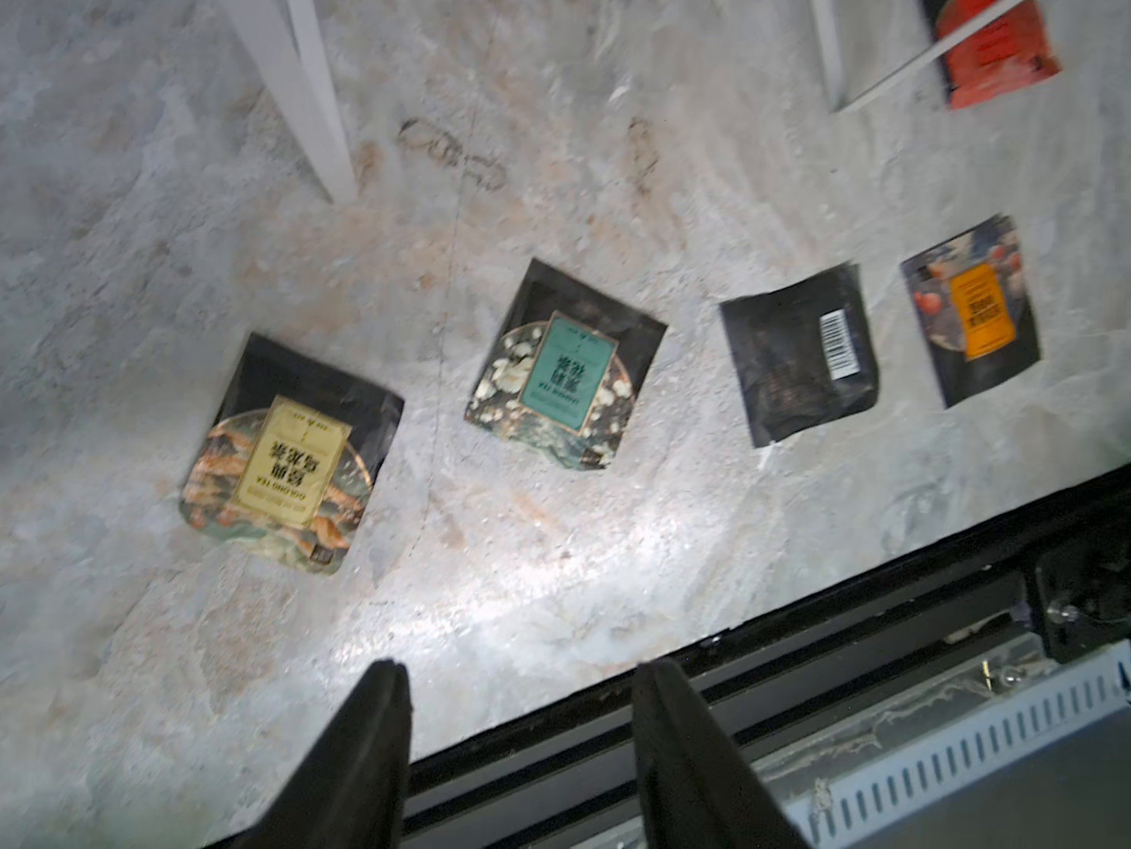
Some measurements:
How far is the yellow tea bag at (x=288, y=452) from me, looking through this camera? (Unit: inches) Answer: 9.8
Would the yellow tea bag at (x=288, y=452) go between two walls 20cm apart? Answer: yes
